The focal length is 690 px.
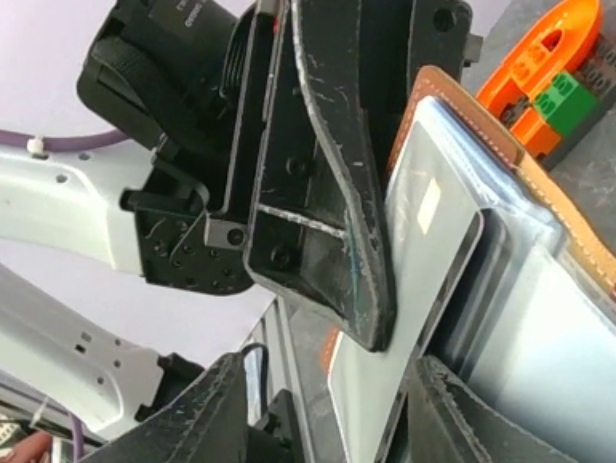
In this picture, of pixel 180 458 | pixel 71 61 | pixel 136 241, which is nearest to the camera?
pixel 180 458

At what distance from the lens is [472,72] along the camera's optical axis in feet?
2.300

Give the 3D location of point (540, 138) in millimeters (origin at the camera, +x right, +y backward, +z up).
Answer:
(157, -468, 62)

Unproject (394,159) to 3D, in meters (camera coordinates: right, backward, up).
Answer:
(0.024, -0.192, 0.020)

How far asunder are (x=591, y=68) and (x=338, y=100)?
0.335 metres

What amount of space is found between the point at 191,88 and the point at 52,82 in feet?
1.666

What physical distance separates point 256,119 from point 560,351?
15.5 centimetres

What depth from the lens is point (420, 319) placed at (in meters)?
0.154

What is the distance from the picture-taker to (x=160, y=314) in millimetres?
870

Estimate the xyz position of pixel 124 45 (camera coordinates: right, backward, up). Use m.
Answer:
(-0.076, -0.295, 0.076)

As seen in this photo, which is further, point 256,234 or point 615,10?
point 615,10

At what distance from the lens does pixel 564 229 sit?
0.382ft

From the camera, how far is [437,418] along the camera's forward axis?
0.101 meters

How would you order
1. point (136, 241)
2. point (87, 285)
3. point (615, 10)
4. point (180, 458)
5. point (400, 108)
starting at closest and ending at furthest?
point (180, 458) < point (400, 108) < point (136, 241) < point (615, 10) < point (87, 285)

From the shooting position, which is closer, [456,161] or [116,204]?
[456,161]

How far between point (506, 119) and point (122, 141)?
29.7 centimetres

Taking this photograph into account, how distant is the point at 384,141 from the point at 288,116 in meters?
0.032

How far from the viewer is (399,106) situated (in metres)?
0.223

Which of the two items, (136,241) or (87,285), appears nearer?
(136,241)

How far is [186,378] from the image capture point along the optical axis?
55.1 cm

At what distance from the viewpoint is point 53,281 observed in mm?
837

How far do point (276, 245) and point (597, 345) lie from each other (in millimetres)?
139

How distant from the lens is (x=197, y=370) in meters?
0.564
